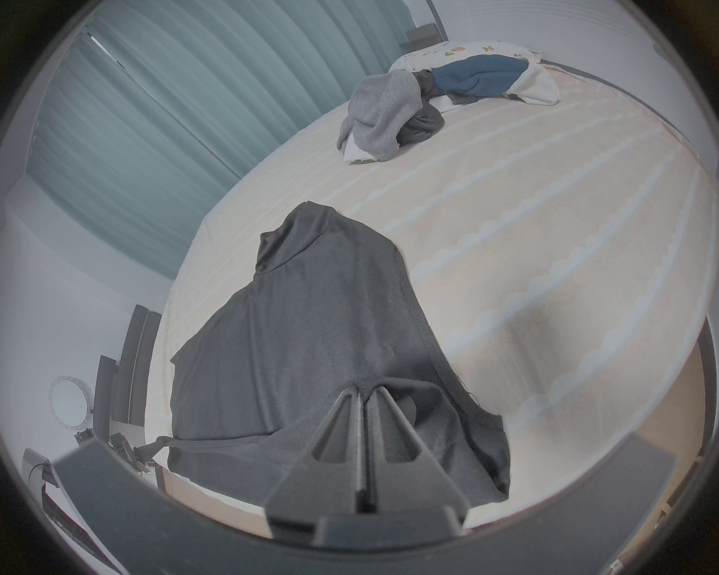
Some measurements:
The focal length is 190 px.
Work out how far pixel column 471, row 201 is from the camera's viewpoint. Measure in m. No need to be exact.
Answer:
0.20 m
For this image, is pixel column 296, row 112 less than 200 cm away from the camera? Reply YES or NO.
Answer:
YES
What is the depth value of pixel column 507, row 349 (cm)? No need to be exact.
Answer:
12 cm
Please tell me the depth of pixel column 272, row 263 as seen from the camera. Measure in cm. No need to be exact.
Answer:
31 cm
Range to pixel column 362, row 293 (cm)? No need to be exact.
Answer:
20 cm
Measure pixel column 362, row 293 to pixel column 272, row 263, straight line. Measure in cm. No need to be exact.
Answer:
19 cm
